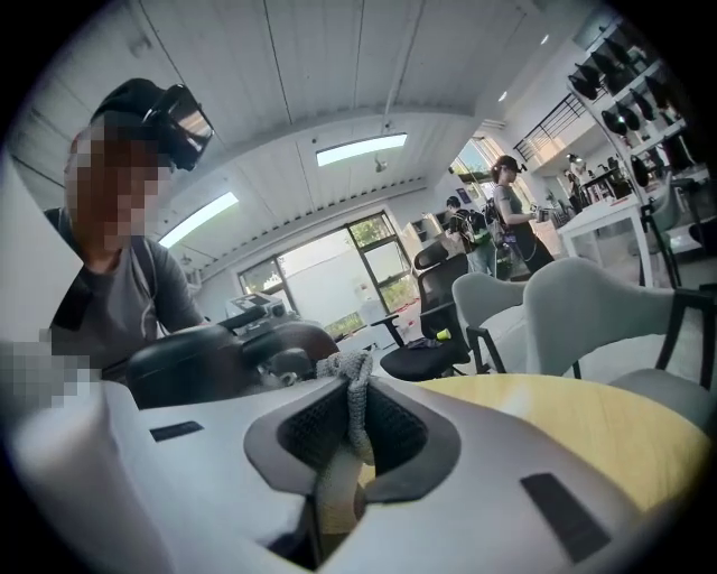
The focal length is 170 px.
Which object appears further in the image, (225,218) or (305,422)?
(225,218)

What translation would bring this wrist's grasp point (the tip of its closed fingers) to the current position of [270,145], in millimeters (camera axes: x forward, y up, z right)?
(1296, 1675, -975)

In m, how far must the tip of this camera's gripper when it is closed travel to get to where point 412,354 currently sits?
1.082

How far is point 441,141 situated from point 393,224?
6.166 feet

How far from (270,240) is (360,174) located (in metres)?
2.057

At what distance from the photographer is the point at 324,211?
3090 mm

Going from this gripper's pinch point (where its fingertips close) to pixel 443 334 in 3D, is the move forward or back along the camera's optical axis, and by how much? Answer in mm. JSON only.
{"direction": "forward", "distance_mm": 1015}

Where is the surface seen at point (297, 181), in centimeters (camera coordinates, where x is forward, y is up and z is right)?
(215.7, 162.4, -90.9)

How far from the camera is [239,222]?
2.360m

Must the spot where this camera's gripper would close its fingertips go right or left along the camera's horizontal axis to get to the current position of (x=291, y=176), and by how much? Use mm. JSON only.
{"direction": "left", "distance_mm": 938}

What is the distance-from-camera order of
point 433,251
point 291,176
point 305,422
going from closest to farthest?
1. point 305,422
2. point 433,251
3. point 291,176

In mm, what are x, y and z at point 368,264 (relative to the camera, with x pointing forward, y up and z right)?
(3414, 553, 182)

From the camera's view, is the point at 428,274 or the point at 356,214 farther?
the point at 356,214

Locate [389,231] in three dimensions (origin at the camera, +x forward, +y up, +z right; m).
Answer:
(3.485, 1.280, 0.649)

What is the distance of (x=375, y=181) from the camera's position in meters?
2.906

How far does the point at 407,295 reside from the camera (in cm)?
344.1

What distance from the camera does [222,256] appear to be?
289.3 cm

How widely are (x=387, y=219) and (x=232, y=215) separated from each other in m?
2.935

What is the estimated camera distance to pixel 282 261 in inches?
128.10

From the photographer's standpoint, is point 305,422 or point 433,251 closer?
point 305,422

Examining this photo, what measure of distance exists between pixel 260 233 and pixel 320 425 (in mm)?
3618

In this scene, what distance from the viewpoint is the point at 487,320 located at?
801 millimetres

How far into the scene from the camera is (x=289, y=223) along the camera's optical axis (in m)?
3.032

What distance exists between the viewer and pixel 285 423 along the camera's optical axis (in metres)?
0.065

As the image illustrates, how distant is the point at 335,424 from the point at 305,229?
11.327 feet

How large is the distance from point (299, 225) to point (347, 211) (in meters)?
0.990

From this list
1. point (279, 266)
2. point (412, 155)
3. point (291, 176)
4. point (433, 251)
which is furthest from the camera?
point (279, 266)
